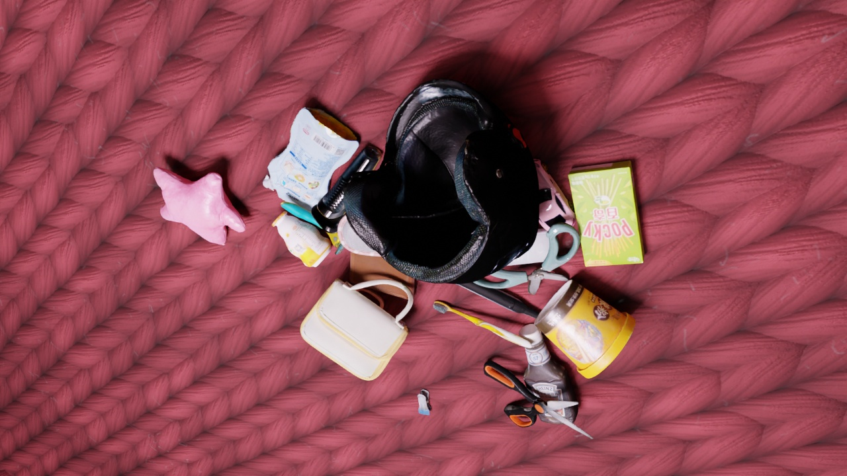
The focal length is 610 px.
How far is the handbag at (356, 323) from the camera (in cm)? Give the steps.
Edge pixels: (400, 282), (342, 367)
Actual size: about 17.9 cm
Size in the image = sqrt((400 - 342)^2 + (367 - 282)^2) = 103 px
Distance from the camera = focal length * actual size / size in the image = 610 * 17.9 / 103 = 106.0 cm
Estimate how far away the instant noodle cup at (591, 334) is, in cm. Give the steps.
Edge pixels: (549, 299), (618, 354)
Actual size: about 13.7 cm
Size in the image = sqrt((618 - 549)^2 + (354 - 299)^2) = 88 px
Distance from the camera = focal length * actual size / size in the image = 610 * 13.7 / 88 = 95.0 cm
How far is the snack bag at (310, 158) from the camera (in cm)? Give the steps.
Edge pixels: (337, 119), (283, 200)
Actual size: about 16.2 cm
Size in the image = sqrt((337 - 283)^2 + (200 - 119)^2) = 97 px
Distance from the camera = focal length * actual size / size in the image = 610 * 16.2 / 97 = 101.9 cm
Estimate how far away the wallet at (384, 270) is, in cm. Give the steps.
Edge pixels: (349, 265), (416, 285)
Actual size: about 12.2 cm
Size in the image = sqrt((416 - 349)^2 + (285 - 265)^2) = 70 px
Distance from the camera = focal length * actual size / size in the image = 610 * 12.2 / 70 = 106.3 cm
